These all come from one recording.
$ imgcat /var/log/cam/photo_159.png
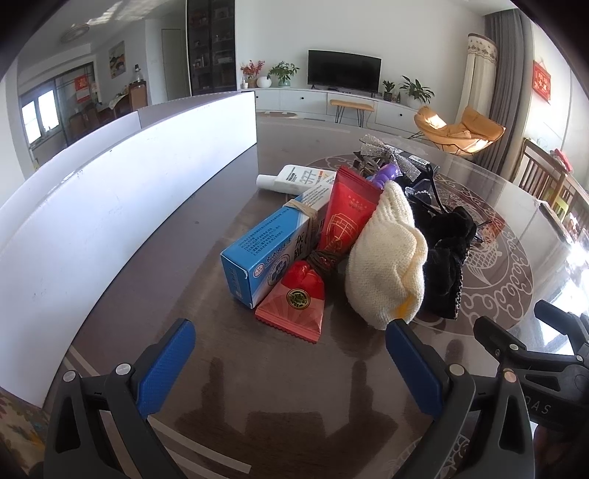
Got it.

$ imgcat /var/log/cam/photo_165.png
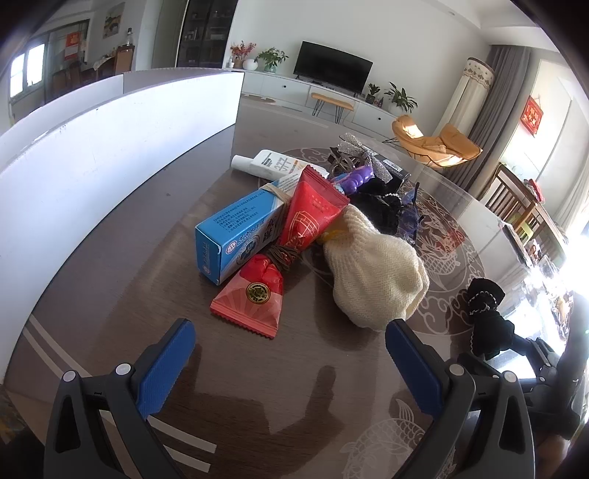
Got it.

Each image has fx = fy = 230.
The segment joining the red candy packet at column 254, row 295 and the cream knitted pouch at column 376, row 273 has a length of 0.074 m.
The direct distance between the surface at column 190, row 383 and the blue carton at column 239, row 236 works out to 0.089 m.
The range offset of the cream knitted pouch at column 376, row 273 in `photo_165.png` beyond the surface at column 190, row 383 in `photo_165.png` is 0.026 m.
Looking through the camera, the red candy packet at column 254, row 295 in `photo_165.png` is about 0.132 m away.
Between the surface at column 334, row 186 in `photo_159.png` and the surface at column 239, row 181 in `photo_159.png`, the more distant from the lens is the surface at column 239, row 181 in `photo_159.png`.
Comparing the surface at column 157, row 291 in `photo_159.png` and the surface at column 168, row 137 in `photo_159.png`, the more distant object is the surface at column 168, row 137 in `photo_159.png`.
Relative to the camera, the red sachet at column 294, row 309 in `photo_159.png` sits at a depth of 0.136 m.
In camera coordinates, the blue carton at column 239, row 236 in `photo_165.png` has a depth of 0.126 m.
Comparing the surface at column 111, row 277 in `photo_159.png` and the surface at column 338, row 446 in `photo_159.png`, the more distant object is the surface at column 111, row 277 in `photo_159.png`.
